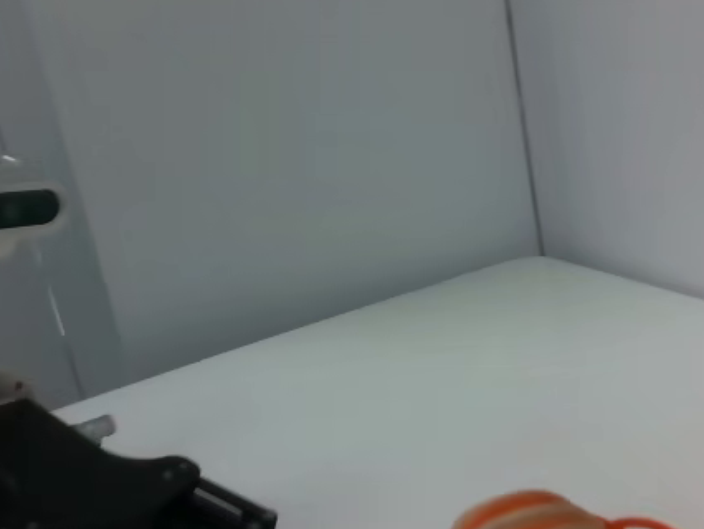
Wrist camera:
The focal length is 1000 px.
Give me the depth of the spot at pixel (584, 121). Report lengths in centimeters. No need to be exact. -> 84 cm
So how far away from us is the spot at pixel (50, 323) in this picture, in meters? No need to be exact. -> 1.17 m
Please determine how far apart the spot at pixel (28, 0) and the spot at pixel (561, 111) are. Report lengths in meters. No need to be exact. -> 0.45 m
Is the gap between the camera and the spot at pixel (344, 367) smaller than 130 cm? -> yes
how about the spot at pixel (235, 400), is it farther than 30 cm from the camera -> yes
